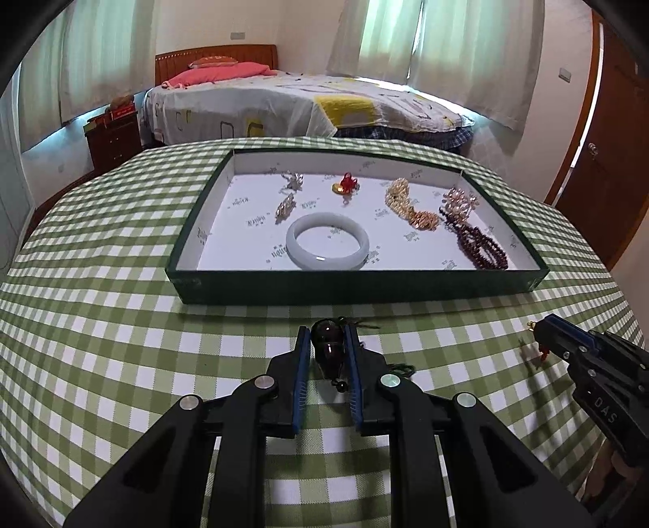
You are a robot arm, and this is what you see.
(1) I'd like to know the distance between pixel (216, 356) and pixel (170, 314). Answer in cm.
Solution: 5.0 centimeters
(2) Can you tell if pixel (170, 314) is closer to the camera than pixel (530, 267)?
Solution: yes
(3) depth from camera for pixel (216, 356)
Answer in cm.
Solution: 13.4 centimeters
